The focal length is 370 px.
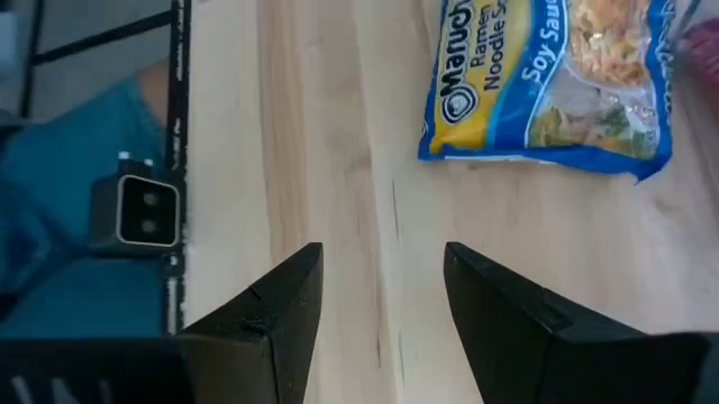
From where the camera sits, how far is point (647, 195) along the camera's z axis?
0.175 meters

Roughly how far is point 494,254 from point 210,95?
0.730 feet

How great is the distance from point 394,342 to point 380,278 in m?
0.035

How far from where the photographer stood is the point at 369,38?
0.237 metres

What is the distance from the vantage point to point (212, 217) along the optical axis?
25.0 cm

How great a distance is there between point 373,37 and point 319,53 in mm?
38

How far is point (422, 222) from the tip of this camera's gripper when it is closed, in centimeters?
10.0

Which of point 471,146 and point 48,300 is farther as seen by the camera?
point 48,300

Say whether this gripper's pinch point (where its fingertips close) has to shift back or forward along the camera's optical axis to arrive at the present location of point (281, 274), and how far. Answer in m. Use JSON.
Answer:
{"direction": "back", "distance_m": 0.026}

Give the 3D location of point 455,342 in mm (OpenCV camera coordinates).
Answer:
(50, 74, 190)

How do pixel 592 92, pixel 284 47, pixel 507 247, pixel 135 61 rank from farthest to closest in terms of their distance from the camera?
pixel 135 61 > pixel 284 47 > pixel 507 247 > pixel 592 92

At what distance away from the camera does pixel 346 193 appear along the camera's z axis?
0.223m

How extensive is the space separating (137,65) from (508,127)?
0.292 meters

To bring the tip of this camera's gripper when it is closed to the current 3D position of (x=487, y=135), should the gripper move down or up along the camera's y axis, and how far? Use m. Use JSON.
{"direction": "up", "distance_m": 0.050}

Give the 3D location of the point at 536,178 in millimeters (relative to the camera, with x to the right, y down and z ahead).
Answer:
(93, -11, 192)

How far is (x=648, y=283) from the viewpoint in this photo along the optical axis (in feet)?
0.553

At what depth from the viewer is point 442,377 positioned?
189 mm

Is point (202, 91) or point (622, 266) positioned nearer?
point (622, 266)

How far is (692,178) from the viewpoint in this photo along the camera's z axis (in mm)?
170

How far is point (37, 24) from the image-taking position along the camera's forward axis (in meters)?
0.357

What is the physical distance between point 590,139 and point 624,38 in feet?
0.170

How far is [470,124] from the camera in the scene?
0.183m

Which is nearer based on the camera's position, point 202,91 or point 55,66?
point 202,91

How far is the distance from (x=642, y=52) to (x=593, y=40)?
22mm

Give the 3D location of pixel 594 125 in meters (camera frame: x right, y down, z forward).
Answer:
(0.104, -0.033, 0.161)

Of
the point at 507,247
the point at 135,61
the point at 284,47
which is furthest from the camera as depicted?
the point at 135,61

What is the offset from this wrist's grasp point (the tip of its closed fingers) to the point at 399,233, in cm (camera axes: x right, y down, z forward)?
(1.3, 0.1, 10.0)
